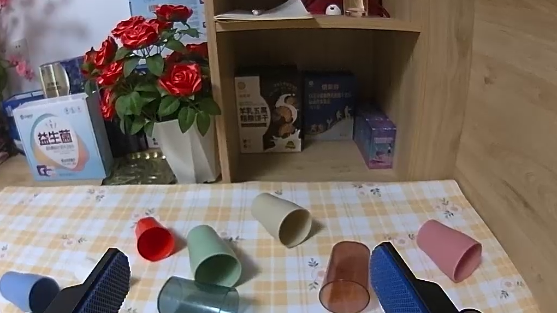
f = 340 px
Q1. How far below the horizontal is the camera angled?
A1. 26°

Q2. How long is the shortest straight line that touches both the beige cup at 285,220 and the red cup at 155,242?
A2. 150mm

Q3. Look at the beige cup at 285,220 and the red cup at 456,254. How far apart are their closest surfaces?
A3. 189mm

